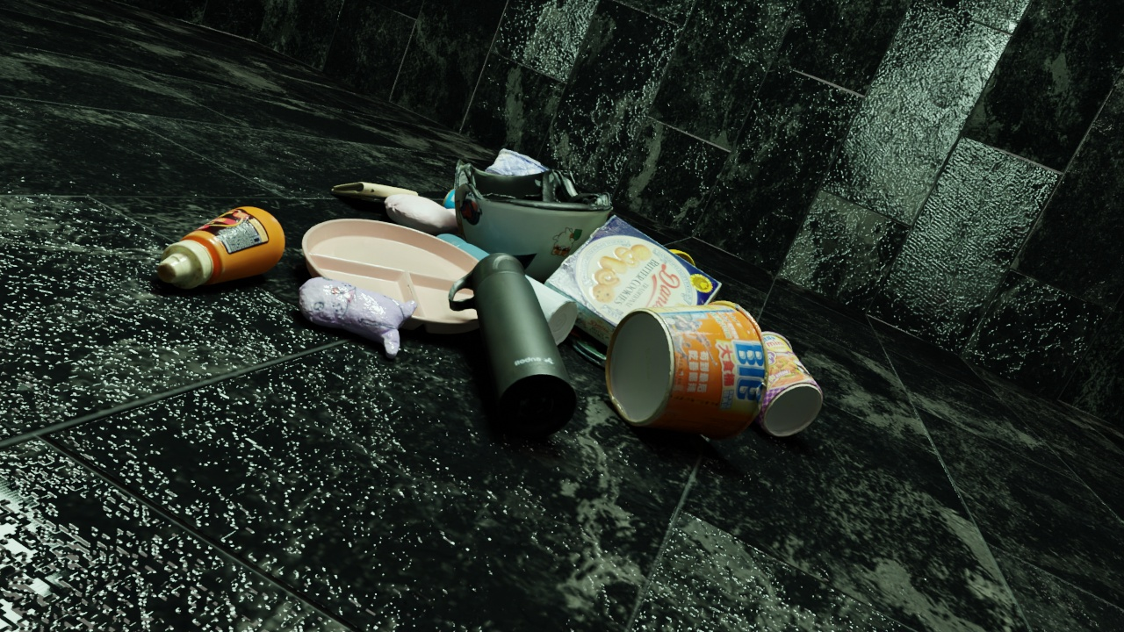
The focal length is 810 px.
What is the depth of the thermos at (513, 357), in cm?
77.8
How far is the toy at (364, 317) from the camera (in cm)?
75.9
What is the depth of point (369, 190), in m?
1.29
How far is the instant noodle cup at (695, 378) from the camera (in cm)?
84.2
